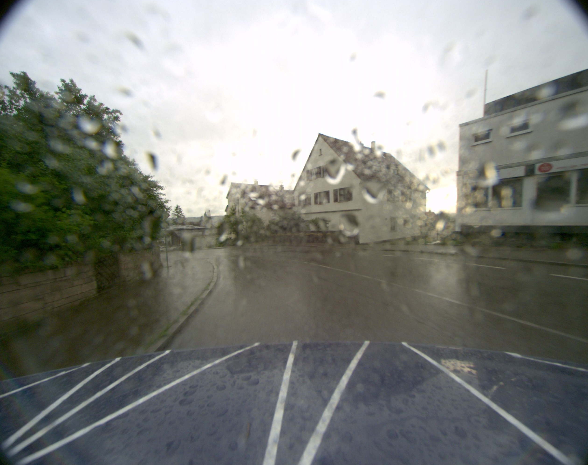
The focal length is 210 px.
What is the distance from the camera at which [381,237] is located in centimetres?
2146

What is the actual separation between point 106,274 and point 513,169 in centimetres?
1765

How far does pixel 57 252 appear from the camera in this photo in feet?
14.6

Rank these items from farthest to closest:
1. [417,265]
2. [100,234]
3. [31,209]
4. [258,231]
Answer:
1. [258,231]
2. [417,265]
3. [100,234]
4. [31,209]

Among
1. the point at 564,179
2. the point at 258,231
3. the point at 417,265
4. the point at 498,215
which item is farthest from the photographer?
the point at 258,231

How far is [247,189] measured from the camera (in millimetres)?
37998

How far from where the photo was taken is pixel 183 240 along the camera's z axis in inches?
2025

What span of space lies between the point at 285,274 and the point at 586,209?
524 inches

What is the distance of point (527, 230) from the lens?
1046 centimetres

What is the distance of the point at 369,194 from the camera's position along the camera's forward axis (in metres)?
20.1

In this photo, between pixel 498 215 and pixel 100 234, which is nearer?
pixel 100 234

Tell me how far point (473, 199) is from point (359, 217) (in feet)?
26.6

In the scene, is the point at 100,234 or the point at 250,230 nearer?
the point at 100,234

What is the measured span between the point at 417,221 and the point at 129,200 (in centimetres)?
2781

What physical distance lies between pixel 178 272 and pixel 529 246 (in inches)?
618

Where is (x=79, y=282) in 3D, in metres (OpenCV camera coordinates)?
(-4.95, 1.15, 4.94)

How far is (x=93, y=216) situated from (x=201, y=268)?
504 cm

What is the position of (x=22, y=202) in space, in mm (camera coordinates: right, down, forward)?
(-4350, -480, 3459)

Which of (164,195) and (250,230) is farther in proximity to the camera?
(250,230)

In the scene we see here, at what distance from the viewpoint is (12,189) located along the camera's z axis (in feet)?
11.7

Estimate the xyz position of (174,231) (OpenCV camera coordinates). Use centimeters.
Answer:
(-3303, -18, 5918)

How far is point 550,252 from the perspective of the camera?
810 cm

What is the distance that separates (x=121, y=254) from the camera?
23.2 feet
